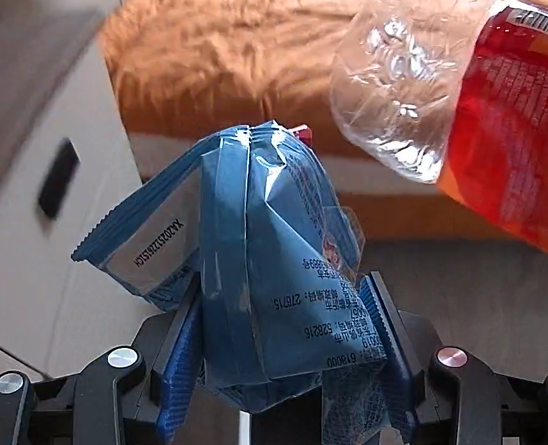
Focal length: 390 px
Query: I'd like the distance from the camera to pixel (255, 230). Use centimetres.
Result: 9.7
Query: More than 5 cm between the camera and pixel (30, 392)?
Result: Yes.
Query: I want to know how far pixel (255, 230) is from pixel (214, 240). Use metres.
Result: 0.012
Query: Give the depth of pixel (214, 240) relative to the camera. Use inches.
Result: 4.0
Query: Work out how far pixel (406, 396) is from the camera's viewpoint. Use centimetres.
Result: 7.0
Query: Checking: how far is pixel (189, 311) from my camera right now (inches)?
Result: 3.7
